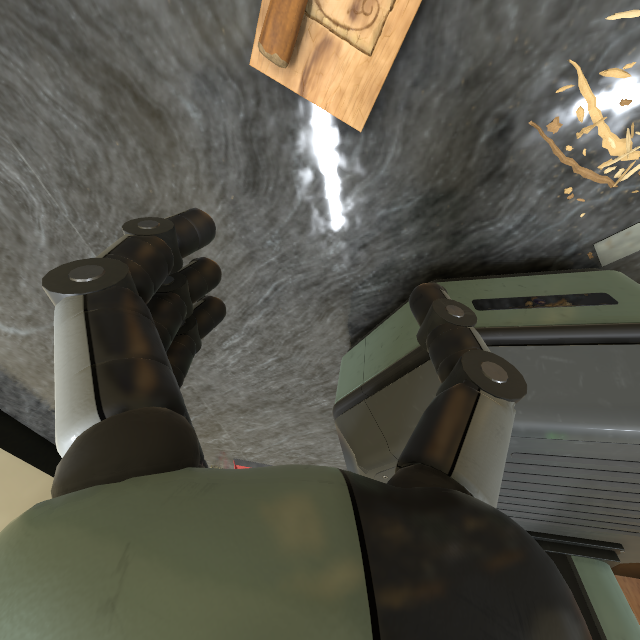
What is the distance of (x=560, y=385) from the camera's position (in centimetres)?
25.2

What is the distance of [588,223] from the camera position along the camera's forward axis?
35.4 cm

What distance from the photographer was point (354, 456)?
1.276ft

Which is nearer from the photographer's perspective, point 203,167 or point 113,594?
point 113,594

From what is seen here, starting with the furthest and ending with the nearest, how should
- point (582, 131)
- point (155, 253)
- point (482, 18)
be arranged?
point (582, 131) > point (482, 18) > point (155, 253)

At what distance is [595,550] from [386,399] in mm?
368

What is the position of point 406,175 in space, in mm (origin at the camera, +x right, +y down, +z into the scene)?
(118, -197, 356)

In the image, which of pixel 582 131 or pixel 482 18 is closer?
pixel 482 18

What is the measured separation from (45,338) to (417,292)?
1.059 metres

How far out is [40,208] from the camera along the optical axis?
1.609 feet

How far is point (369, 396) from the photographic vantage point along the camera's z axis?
0.376 metres

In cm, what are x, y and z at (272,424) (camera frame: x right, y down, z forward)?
(-15.3, 33.7, 84.3)

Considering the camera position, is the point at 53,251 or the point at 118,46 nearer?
the point at 118,46

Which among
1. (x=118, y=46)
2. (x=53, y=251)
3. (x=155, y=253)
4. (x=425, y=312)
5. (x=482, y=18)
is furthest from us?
(x=53, y=251)

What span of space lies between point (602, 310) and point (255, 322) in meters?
0.534

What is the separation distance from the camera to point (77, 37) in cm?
32.6

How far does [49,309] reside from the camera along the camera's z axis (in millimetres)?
675

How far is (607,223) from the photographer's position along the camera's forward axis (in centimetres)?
35.0

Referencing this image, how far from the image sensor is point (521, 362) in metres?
0.265

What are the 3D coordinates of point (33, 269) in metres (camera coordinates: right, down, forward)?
(-0.650, -0.115, 0.594)

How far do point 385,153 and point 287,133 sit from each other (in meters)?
0.133

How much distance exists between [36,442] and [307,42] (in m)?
1.963

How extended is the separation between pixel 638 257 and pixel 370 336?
1.276 feet
